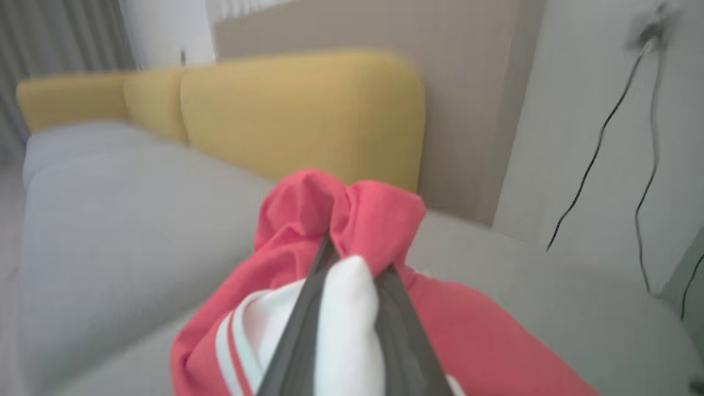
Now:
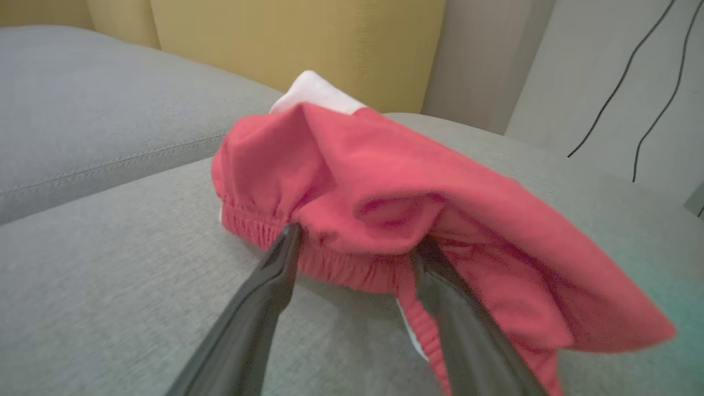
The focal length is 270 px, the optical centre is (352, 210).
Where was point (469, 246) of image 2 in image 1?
out of view
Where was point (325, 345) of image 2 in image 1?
out of view
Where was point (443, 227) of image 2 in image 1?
out of view
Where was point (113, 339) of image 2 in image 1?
out of view
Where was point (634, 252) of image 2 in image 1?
[594, 365]
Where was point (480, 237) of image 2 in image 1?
out of view
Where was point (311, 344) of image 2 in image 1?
out of view
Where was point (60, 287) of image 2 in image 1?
out of view
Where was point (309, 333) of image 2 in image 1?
out of view
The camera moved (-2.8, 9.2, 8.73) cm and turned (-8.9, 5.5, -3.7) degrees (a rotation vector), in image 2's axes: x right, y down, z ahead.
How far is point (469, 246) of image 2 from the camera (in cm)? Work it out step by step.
Match in image 1: out of view, so can't triangulate
Depth ≈ 10.6 cm
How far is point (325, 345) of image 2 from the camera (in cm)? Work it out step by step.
Match in image 1: out of view, so can't triangulate
Depth ≈ 11.5 cm
